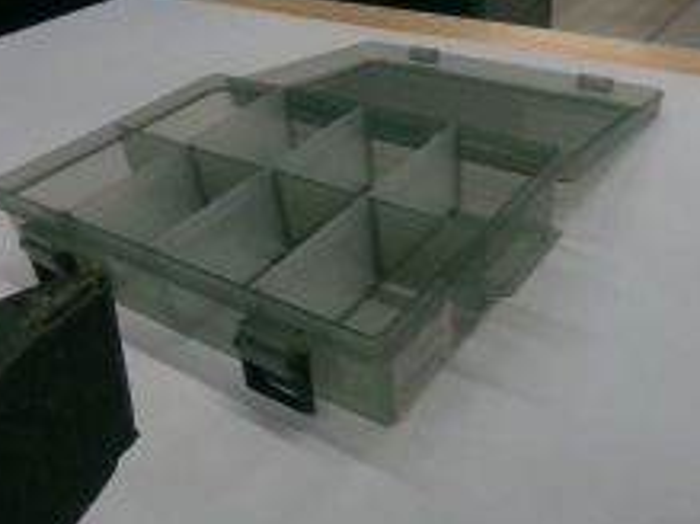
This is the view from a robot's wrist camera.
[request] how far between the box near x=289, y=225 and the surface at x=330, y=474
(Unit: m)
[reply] Approximately 0.120 m.
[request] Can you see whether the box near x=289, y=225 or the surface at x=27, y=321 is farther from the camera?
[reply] The box near x=289, y=225.
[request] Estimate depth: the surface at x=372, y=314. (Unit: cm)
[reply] Approximately 26.6 cm.
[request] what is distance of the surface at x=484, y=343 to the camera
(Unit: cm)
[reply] Approximately 24.8 cm.
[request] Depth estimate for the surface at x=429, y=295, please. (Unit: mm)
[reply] Approximately 212 mm.
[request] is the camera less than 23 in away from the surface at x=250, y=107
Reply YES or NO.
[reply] YES.
